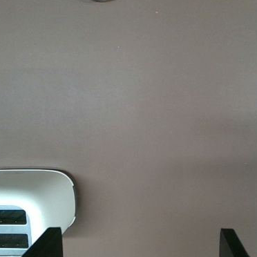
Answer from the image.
Determine if the toaster at (7, 215) is positioned left of the end effector.
a) Yes
b) No
a) Yes
Along the approach direction, how far is the toaster at (7, 215) past the fingertips?
a) 8 cm
b) 31 cm
c) 61 cm
d) 16 cm
b) 31 cm
